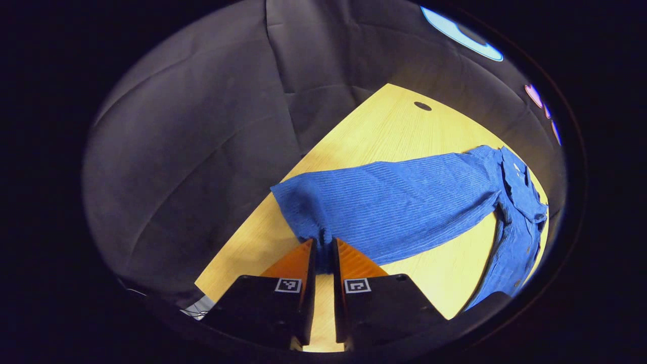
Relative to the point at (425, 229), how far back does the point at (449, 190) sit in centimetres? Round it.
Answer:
3 centimetres
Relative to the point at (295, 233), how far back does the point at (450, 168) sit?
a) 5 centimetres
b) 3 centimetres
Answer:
a)
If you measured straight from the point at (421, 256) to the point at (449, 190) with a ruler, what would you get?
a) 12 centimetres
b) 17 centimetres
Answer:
a)
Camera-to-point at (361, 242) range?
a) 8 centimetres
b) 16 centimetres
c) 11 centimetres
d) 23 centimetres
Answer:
b)
